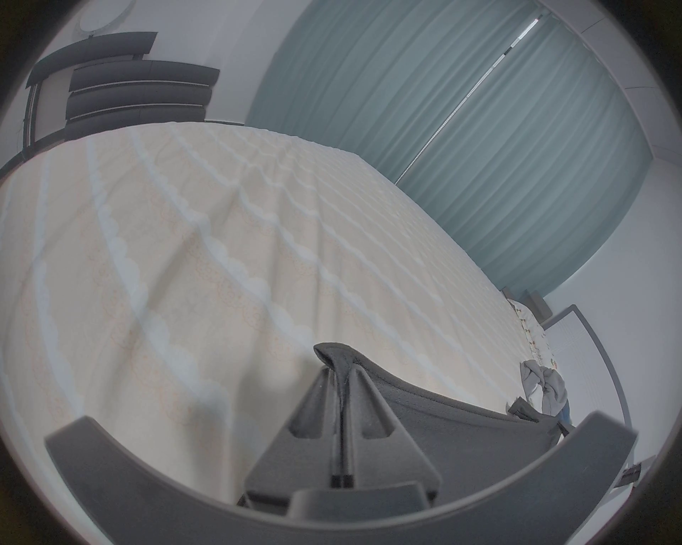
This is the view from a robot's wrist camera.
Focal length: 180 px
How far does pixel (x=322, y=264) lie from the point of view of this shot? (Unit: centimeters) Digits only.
20.8
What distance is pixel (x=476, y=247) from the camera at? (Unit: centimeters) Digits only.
124.0
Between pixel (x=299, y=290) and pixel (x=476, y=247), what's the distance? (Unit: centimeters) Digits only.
157.1
